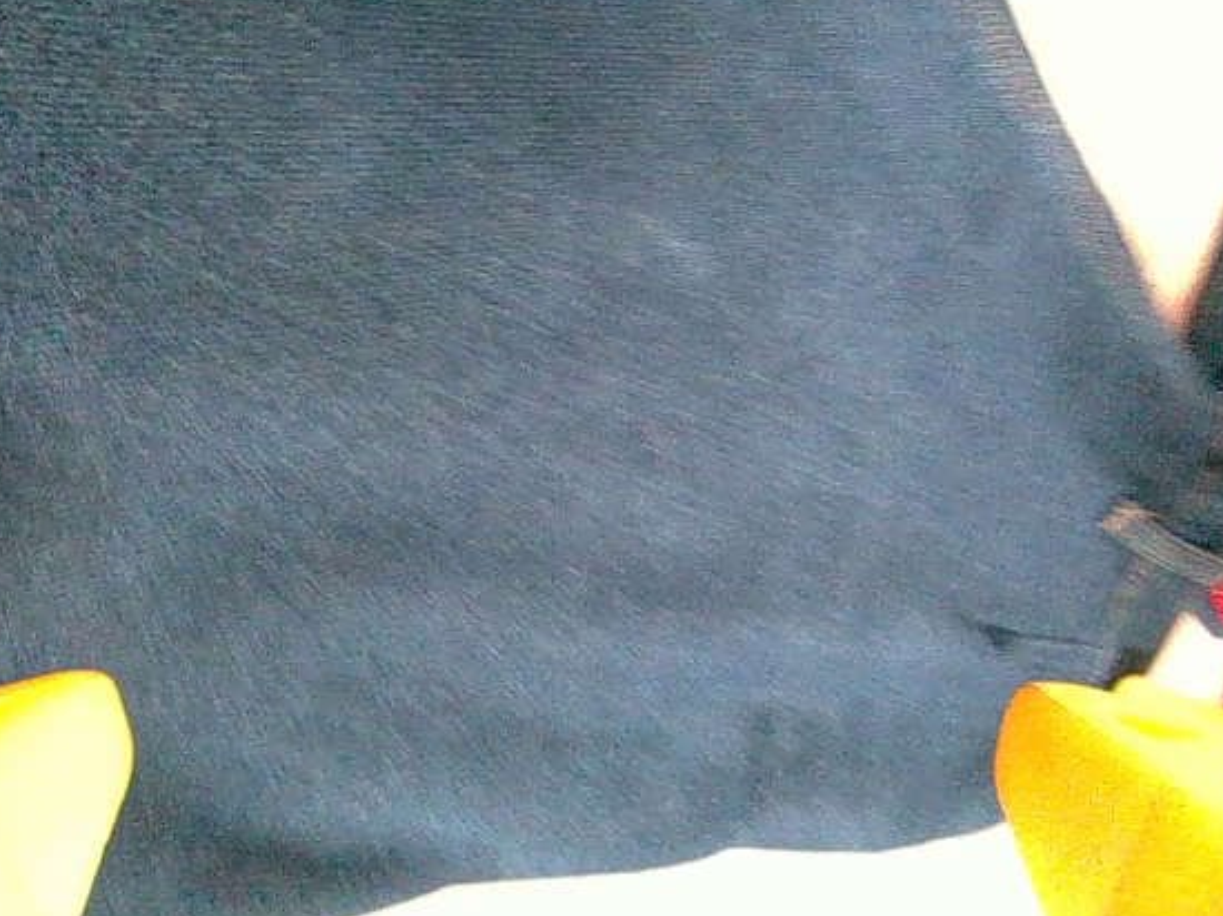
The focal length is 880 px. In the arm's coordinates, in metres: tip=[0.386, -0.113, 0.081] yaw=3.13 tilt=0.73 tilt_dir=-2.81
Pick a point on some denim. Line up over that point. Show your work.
Denim: pixel (548, 345)
Where the gripper would land: (296, 538)
Gap right in the picture ≈ 0.052 m
Gap up in the picture ≈ 0.027 m
Picture right, in the arm's axes = (cos(yaw), sin(yaw)) = (cos(3.13), sin(3.13)) = (-1.000, 0.012)
Picture up, in the arm's axes = (-sin(yaw), cos(yaw)) = (-0.012, -1.000)
Move = gap right × picture right + gap up × picture up = 0.052 × (-1.000, 0.012) + 0.027 × (-0.012, -1.000) = (-0.052, -0.026) m
Goal = tip + move = (0.386, -0.113) + (-0.052, -0.026) = (0.334, -0.139) m
Length of the move = √((-0.052)² + (-0.026)²) = 0.058 m
Lined up before moving (within 0.02 m)? 0.058 ≥ 0.02, so no
